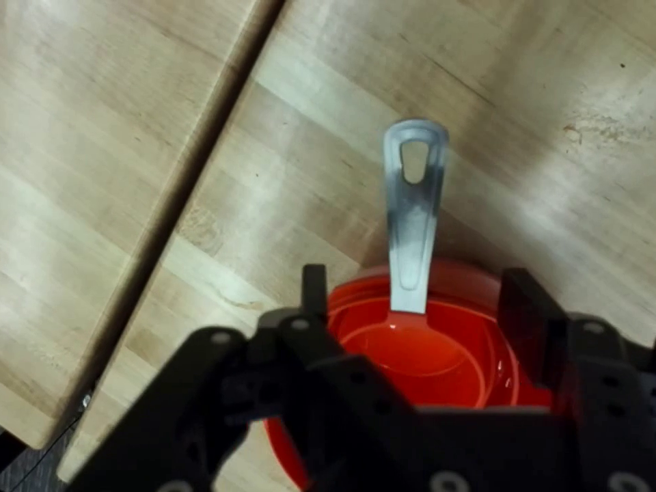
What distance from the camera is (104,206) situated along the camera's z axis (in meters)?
0.303

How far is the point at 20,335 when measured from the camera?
365 mm

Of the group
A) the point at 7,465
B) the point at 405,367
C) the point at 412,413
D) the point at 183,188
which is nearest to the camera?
the point at 412,413

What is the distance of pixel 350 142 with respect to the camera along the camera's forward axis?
9.84 inches

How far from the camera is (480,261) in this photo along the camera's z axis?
25.6cm

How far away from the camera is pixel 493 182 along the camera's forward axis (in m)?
0.240

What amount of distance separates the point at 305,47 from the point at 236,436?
0.606 ft

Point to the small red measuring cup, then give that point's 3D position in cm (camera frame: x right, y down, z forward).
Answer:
(416, 349), at (4.4, 5.2, 25.1)

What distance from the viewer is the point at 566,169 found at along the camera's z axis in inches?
9.01

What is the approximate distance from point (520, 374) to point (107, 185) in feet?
0.803

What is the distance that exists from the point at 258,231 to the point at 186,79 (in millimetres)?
89

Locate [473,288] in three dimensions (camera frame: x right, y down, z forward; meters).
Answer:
(0.057, 0.017, 0.198)

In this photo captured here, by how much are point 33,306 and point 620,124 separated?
370 millimetres

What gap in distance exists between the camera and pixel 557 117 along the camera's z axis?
222 mm

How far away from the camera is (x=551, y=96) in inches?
8.63

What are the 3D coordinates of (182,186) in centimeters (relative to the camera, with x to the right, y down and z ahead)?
(-8.4, -3.4, 28.9)

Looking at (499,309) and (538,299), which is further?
(499,309)
